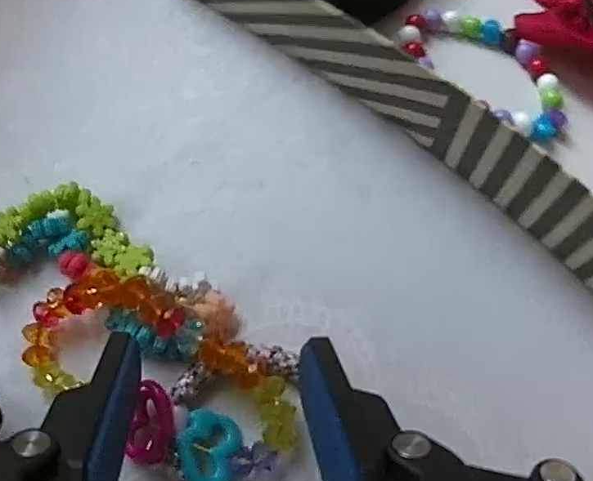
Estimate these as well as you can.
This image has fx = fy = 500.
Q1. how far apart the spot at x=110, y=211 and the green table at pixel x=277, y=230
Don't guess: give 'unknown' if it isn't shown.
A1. unknown

Q2. Do you see a white table anywhere?
A2. yes

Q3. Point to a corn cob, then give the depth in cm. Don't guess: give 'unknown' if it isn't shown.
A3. unknown

Q4. I want to know how far the spot at x=155, y=194 is from the camera.
A4. 16cm

